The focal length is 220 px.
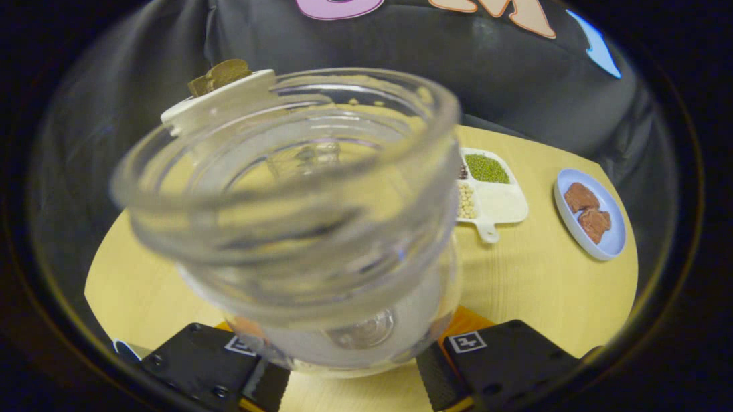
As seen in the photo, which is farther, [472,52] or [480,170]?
[472,52]

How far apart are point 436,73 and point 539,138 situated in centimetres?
34.5

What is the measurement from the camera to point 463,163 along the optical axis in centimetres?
29.1

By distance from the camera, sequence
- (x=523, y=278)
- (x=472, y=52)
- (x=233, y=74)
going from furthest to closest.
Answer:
(x=472, y=52), (x=233, y=74), (x=523, y=278)

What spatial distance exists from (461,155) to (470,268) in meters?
0.201

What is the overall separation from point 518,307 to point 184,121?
467mm

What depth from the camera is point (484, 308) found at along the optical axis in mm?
163

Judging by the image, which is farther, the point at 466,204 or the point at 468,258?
the point at 466,204

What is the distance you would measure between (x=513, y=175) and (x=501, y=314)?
22.5 centimetres

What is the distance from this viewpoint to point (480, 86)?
0.412 m

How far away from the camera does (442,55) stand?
0.381 meters

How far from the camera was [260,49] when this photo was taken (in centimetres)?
47.0

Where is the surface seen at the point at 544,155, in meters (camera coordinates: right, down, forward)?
(0.381, -0.120, 0.340)

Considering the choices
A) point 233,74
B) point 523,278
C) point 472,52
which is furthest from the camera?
point 472,52

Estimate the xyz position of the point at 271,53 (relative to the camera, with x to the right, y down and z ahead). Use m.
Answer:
(-0.298, -0.559, 0.481)

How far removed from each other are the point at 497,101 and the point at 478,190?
37.8 cm

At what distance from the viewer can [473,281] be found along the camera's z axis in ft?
0.610

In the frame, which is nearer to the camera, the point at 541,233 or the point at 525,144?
the point at 541,233

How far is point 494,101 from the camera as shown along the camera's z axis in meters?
0.427

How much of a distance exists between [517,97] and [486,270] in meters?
0.505

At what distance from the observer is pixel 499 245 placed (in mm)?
212

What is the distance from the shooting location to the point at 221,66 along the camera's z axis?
22.9 centimetres

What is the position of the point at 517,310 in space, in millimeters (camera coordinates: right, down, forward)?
(151, 120, 156)
